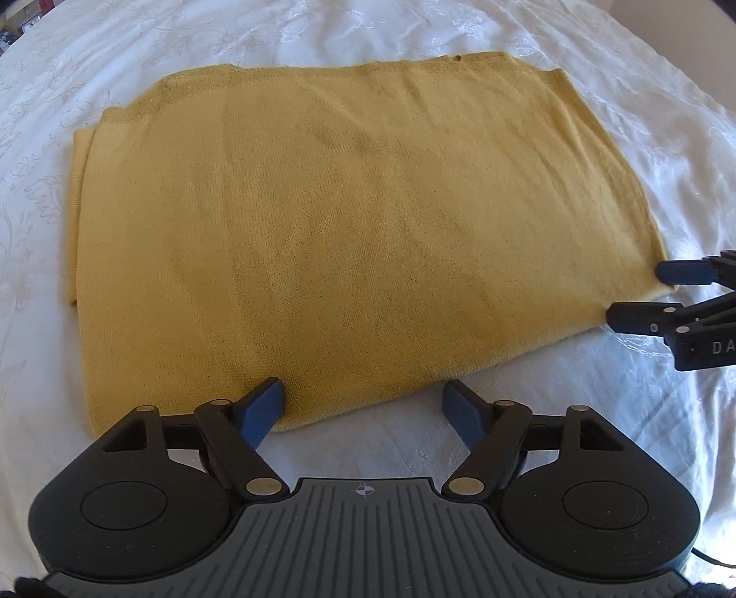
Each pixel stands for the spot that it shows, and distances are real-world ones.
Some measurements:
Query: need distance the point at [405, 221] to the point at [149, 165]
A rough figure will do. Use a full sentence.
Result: Between the point at [405, 221] and the point at [149, 165], the distance is 16 centimetres.
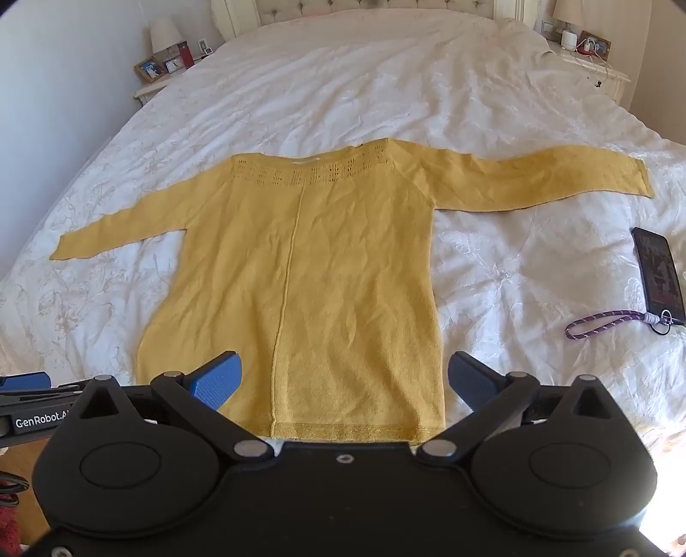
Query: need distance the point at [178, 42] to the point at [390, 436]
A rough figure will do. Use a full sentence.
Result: Between the point at [178, 42] and the point at [390, 436], the distance is 217 centimetres.
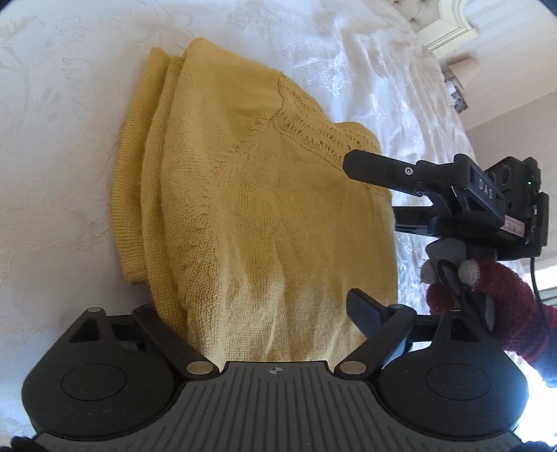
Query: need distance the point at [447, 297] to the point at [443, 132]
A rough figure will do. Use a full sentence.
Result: Between the point at [447, 297] and the point at [443, 132], the distance is 66 centimetres.
